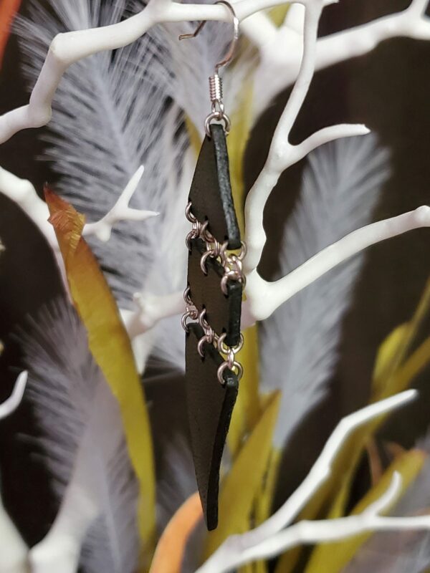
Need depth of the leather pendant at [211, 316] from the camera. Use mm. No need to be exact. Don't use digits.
one hundred twenty-four millimetres

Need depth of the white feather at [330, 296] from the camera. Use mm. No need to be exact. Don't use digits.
one hundred ninety-three millimetres

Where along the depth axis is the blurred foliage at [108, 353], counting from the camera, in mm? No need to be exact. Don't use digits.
one hundred seventy-seven millimetres

